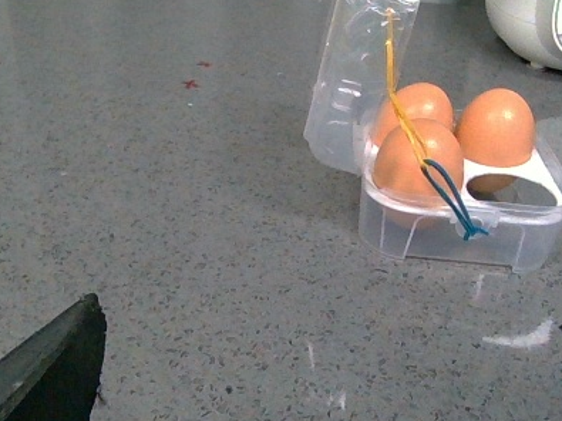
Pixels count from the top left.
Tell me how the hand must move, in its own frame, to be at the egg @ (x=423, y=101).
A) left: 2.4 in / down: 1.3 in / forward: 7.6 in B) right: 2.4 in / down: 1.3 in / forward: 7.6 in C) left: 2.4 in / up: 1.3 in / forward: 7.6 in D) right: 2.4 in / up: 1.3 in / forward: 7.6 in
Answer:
B
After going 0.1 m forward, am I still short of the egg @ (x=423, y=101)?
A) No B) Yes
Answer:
B
